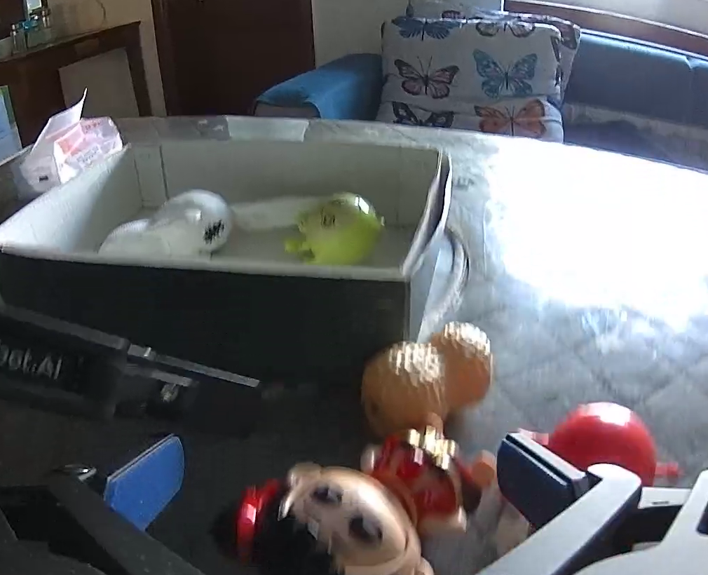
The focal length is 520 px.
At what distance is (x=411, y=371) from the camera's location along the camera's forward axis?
8.61 inches

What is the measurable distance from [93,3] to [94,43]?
1.417 ft

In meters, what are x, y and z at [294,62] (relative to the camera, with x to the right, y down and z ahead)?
(-0.272, -1.066, 2.294)

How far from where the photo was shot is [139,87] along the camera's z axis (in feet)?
7.901

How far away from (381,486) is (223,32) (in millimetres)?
2641

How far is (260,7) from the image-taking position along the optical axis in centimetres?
221.7

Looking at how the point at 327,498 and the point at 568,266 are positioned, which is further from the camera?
the point at 568,266

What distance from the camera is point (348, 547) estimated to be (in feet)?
0.482

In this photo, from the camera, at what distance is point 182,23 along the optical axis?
232.9cm

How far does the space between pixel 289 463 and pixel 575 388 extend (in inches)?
6.16

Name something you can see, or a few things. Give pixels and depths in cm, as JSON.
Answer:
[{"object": "grey box", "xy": [200, 298], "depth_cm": 24.8}, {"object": "tan peanut toy", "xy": [428, 371], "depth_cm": 22.0}, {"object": "white pack", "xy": [74, 154], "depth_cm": 51.9}, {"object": "green toy", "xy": [337, 231], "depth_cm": 32.6}, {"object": "red round toy", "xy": [610, 438], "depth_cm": 17.8}, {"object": "white plush toy", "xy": [186, 231], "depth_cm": 33.4}]

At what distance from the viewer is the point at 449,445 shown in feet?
0.606

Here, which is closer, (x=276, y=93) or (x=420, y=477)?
(x=420, y=477)

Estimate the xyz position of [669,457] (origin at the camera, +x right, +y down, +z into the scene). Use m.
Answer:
(0.159, 0.082, 0.217)

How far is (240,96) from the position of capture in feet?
8.145

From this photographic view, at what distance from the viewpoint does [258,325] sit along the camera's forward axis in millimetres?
251

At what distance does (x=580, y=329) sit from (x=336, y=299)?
16.5 centimetres

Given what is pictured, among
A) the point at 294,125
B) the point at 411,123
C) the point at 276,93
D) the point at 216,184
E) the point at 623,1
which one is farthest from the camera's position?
the point at 623,1
